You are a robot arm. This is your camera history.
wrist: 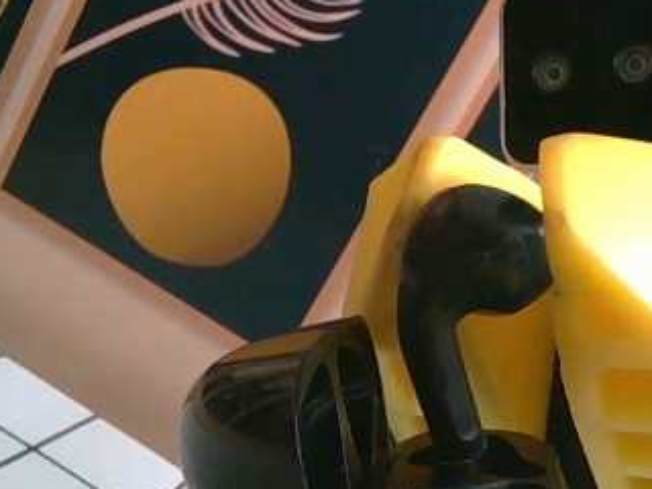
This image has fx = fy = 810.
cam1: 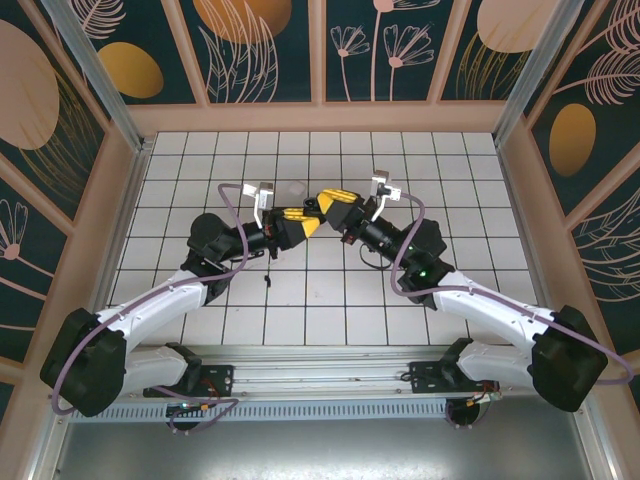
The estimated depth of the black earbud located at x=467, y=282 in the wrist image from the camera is 83 mm.
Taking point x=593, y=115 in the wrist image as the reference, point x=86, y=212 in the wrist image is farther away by 615 mm.
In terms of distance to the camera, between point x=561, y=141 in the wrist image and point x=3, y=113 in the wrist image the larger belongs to point x=3, y=113 in the wrist image.
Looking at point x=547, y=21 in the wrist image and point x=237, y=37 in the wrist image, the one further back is point x=237, y=37 in the wrist image.
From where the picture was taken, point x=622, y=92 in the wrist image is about 173 mm away.
